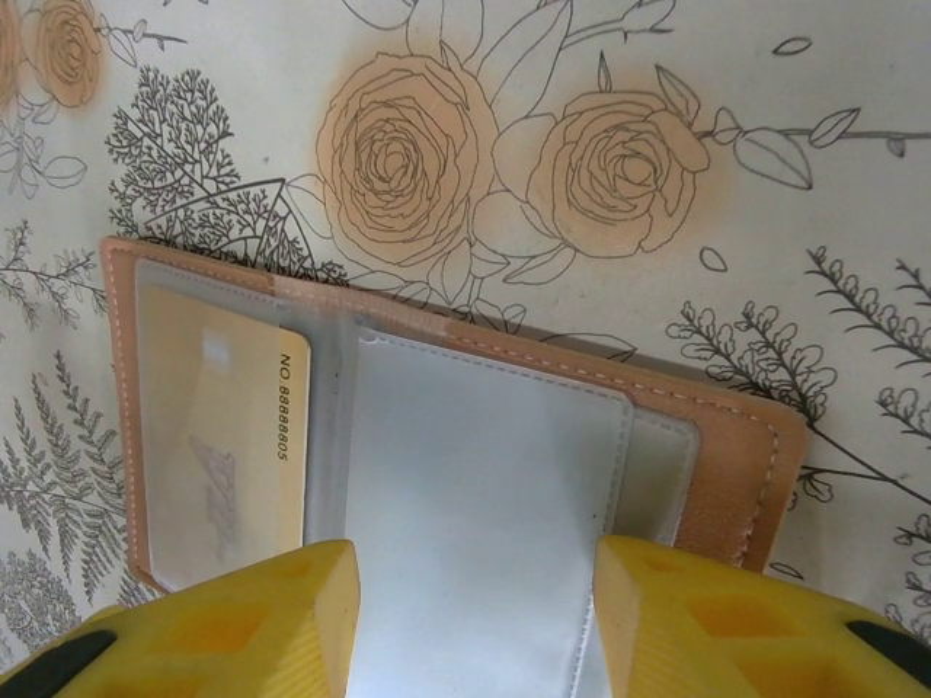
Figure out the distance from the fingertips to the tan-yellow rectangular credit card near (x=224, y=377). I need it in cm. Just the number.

7.6

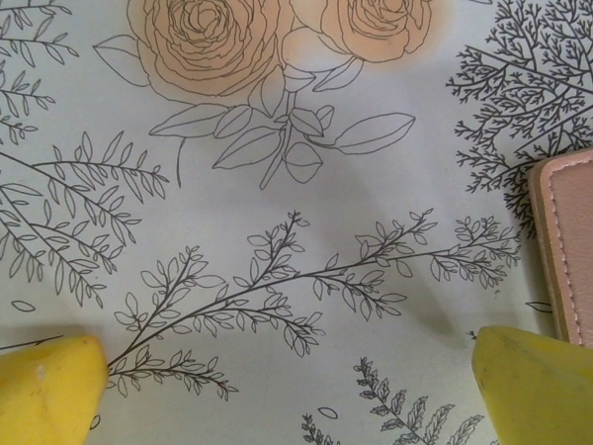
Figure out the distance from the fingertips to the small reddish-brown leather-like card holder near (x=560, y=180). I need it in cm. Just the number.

7.8

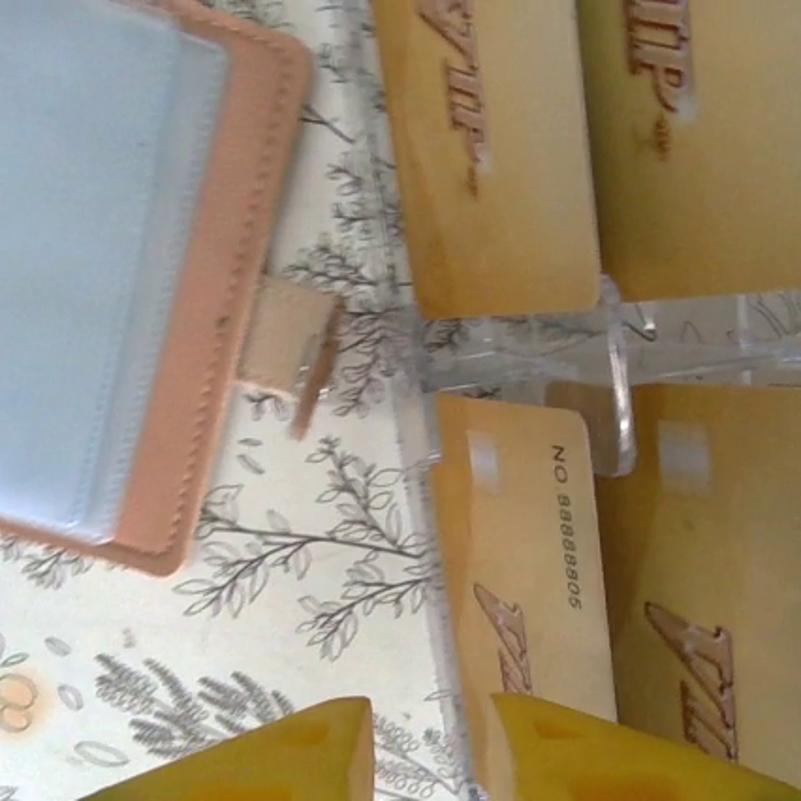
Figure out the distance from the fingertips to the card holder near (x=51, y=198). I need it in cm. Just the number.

11.1

